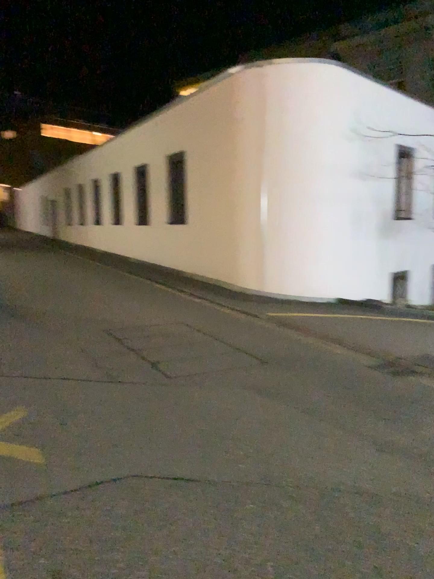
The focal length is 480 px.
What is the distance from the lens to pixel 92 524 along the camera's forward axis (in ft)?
7.98

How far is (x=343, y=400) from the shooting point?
4168 millimetres

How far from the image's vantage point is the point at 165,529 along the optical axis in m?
2.41

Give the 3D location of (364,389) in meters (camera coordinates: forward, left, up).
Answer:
(4.44, -1.36, -0.98)

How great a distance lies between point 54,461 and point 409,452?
2.35 m

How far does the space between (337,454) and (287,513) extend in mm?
778

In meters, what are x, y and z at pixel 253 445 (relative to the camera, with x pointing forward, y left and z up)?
(3.31, -0.25, -1.12)

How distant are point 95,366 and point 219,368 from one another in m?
1.25

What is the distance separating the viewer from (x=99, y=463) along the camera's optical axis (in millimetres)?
3016

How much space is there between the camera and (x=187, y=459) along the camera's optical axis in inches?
122

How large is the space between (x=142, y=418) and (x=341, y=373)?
7.17 feet

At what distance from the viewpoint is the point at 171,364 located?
500 cm

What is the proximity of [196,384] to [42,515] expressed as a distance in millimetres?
2115

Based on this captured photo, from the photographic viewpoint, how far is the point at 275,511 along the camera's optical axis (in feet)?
8.48

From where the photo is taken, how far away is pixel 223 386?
4.43 m

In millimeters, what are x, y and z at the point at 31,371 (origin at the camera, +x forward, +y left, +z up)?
(4641, 1776, -845)

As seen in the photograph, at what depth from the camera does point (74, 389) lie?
423 cm
